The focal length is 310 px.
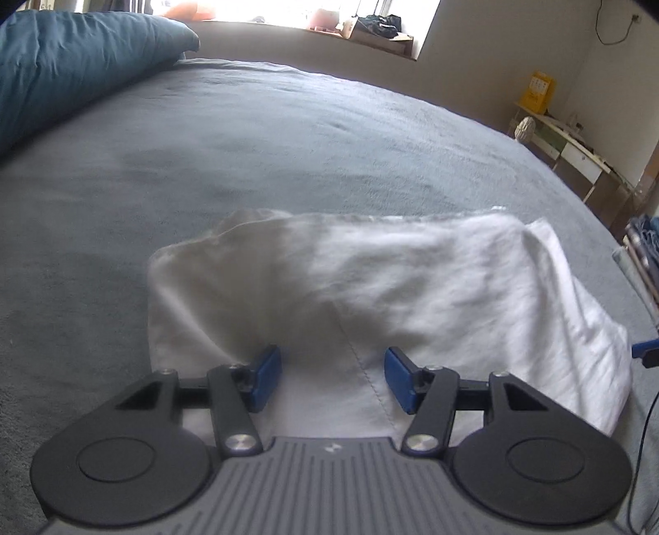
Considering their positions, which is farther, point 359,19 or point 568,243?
point 359,19

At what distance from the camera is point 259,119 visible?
0.389 meters

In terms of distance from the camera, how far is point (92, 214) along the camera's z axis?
0.193 metres

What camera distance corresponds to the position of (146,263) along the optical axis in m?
0.178

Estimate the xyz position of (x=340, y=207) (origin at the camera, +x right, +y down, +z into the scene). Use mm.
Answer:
(7, -67, 273)

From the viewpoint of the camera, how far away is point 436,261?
0.201m

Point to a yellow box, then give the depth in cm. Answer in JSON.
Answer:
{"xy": [535, 93], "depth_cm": 129.1}

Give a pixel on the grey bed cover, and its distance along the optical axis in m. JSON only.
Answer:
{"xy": [288, 144], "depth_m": 0.345}

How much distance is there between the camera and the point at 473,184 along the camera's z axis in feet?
1.381

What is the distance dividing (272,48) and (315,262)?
1575mm

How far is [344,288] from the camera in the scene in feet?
0.546

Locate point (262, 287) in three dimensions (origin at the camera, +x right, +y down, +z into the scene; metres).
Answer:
(-0.037, 0.003, 0.160)

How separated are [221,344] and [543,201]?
0.650 meters

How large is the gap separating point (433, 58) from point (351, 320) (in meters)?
1.783

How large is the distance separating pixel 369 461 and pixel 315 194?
0.254m

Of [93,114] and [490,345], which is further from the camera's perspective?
[93,114]

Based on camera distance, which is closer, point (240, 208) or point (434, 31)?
point (240, 208)

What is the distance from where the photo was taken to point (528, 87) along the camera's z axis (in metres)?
1.378

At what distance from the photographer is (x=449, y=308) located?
178 mm
